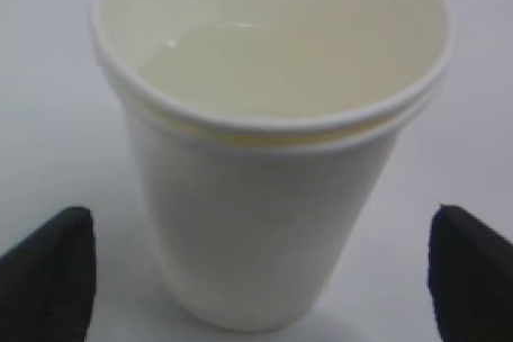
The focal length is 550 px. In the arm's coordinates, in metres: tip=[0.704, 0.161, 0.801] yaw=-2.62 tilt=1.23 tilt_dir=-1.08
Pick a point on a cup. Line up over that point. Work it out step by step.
Cup: at (255, 199)
Where the gripper would land: (262, 247)
Error right in the picture ≈ -0.003 m
Error up in the picture ≈ -0.006 m (as if seen from straight overhead; perspective puts the point's pixel above the landing spot)
Picture right, in the arm's axes = (cos(yaw), sin(yaw)) = (cos(-2.62), sin(-2.62)) = (-0.867, -0.498)
Picture up, in the arm's axes = (-sin(yaw), cos(yaw)) = (0.498, -0.867)
Move = error right × picture right + error up × picture up = -0.003 × (-0.867, -0.498) + (-0.006) × (0.498, -0.867) = (0.000, 0.007) m
Goal = tip + move = (0.704, 0.161) + (0.000, 0.007) = (0.704, 0.168) m
Length of the move = √(0.000² + 0.007²) = 0.007 m
Lined up already (within 0.02 m)? 0.007 < 0.02, so yes
